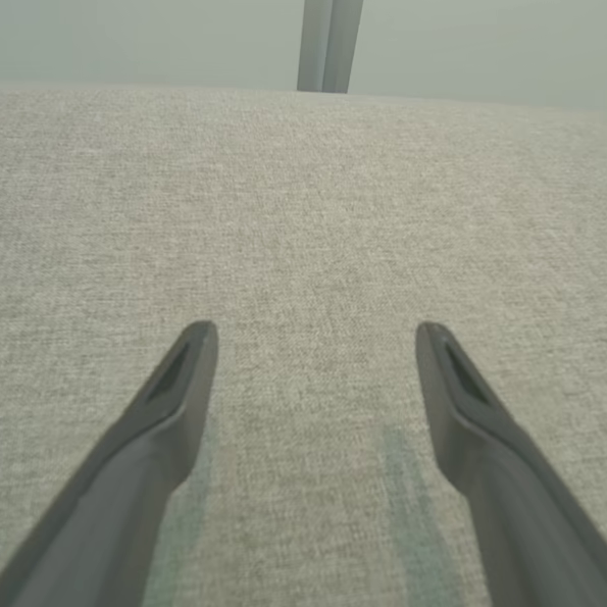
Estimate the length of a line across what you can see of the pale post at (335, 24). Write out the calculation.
Physical span ~ 6.4 cm
Opposite edges: (301, 20), (358, 28)
Apparent span = sqrt((358 - 301)**2 + (28 - 20)**2) = 58 px
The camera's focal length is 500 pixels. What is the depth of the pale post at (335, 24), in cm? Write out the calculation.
Depth = focal length * physical span / apparent span = 500 * 6.4 / 58 = 55.2 cm
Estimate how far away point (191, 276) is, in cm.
14.9
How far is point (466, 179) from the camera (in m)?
0.215
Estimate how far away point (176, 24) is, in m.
0.506
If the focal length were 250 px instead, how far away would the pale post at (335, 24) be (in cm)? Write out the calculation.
Depth = focal length * physical span / apparent span = 250 * 6.4 / 58 = 27.6 cm
